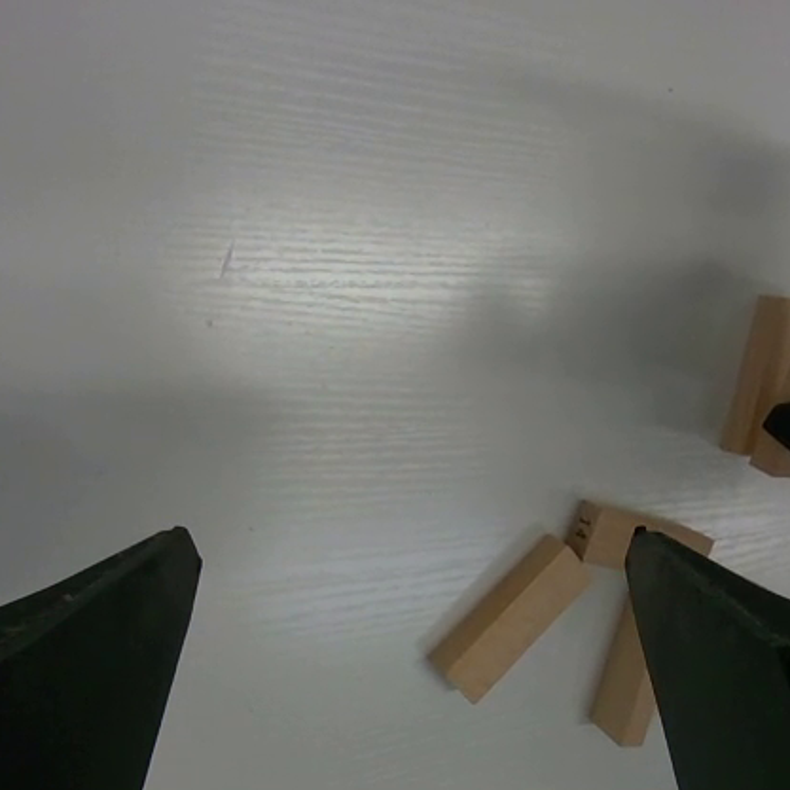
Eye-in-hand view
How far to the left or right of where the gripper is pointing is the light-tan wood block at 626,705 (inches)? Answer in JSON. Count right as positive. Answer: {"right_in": 3.7}
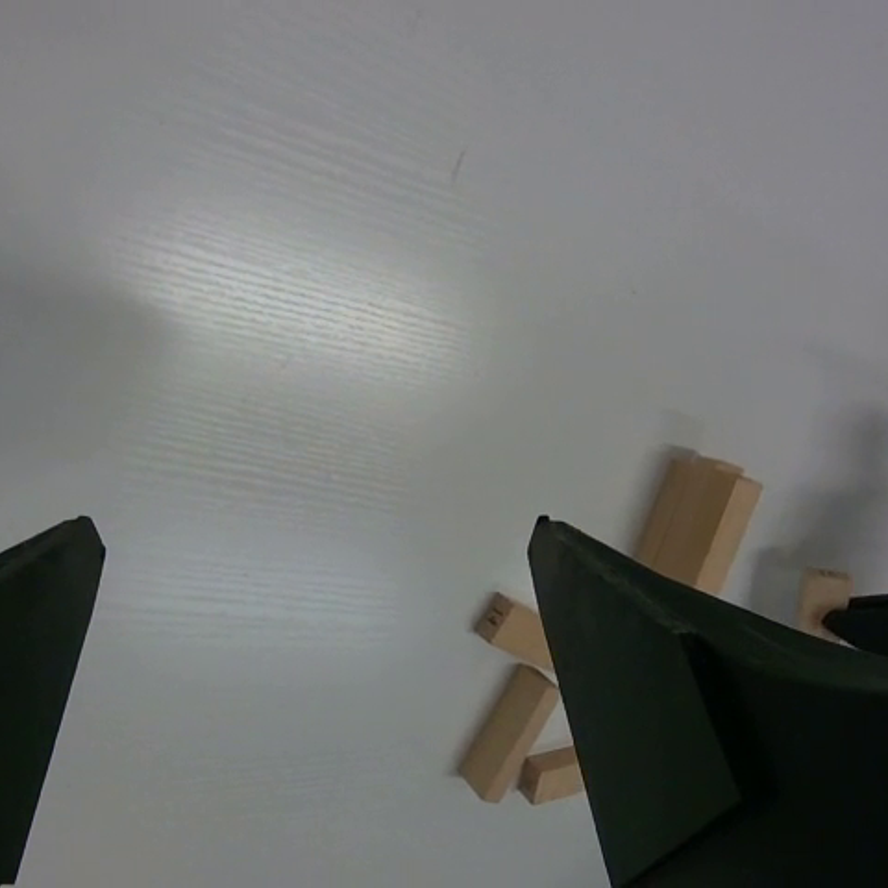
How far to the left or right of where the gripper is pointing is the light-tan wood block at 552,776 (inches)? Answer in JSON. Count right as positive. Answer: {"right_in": 5.3}
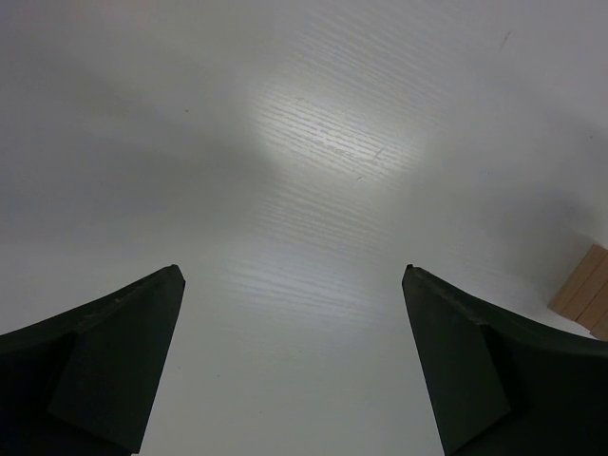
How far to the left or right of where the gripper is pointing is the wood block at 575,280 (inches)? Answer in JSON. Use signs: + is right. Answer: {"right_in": 10.4}
